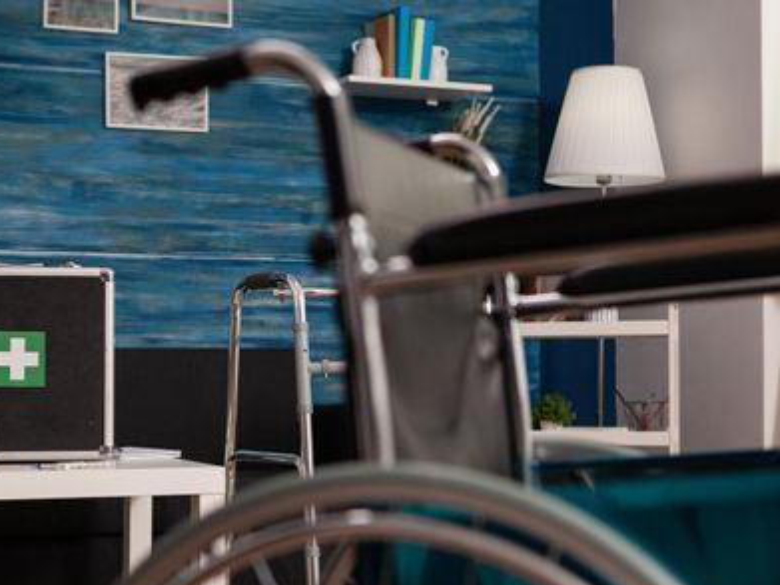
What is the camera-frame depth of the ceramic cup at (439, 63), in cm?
527.3
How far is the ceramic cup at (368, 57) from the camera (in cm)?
516.8
